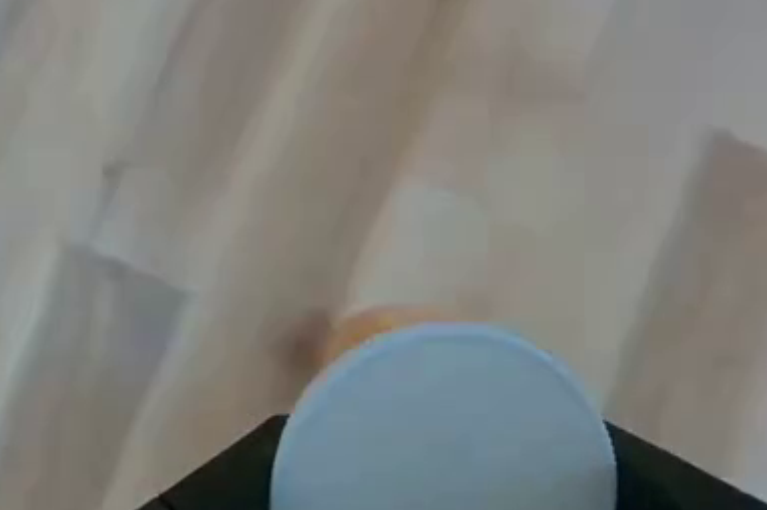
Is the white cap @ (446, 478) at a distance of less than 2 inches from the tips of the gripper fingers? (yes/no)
Yes.
